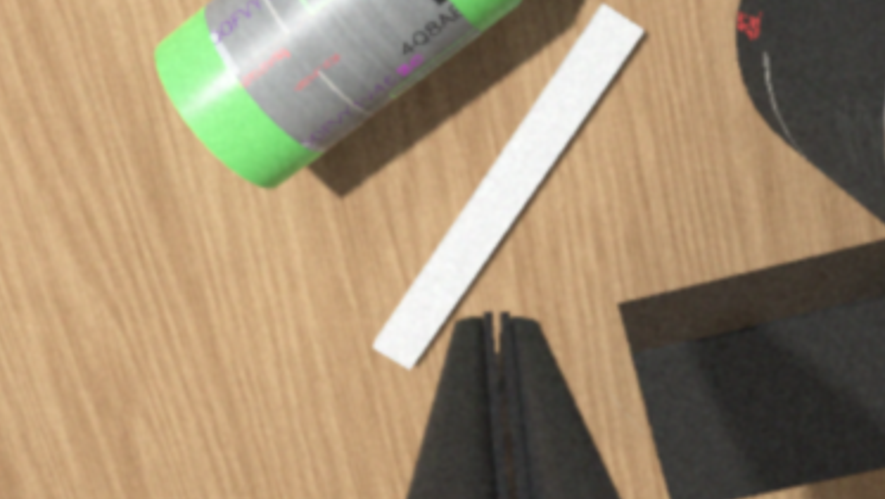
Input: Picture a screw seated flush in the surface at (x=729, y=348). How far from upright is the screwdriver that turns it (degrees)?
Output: 2°
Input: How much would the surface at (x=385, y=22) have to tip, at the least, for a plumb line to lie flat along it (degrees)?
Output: 73°
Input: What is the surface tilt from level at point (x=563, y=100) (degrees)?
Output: 0°
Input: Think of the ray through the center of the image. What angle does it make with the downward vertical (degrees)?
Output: 19°
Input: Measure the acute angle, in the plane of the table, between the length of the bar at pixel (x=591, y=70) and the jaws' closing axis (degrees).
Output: 58°
